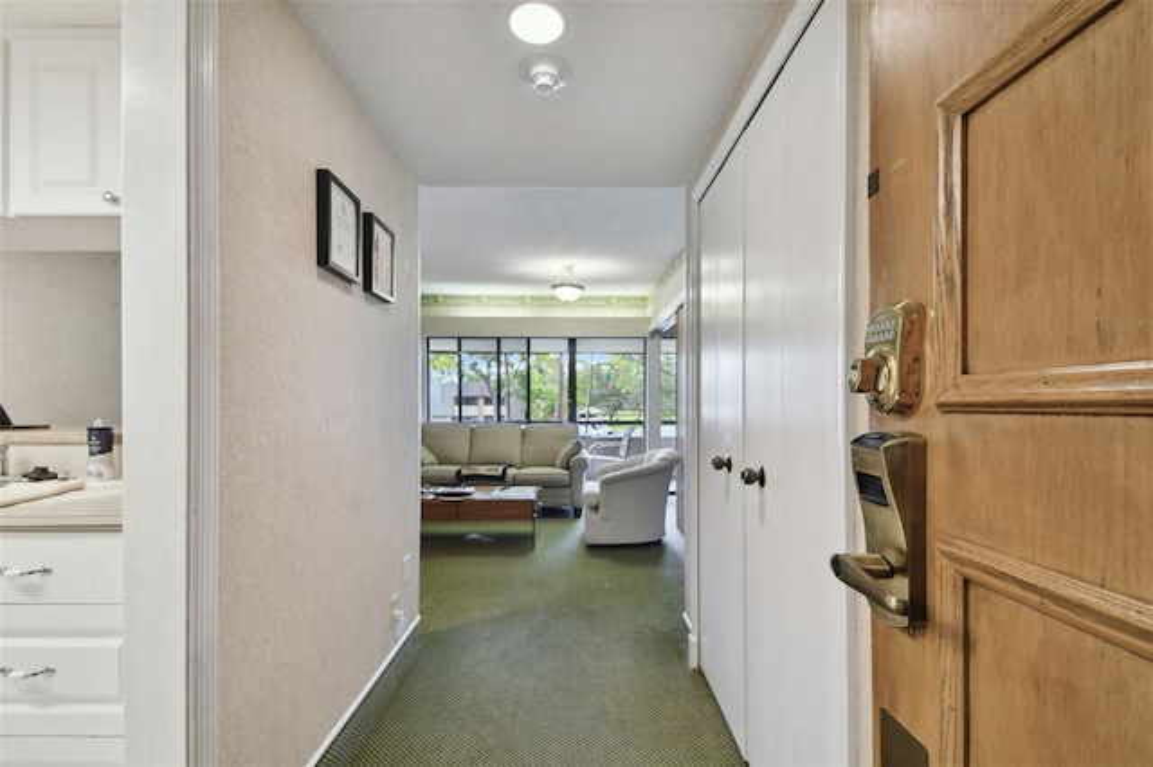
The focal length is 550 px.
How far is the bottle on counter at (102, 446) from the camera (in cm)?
162.6
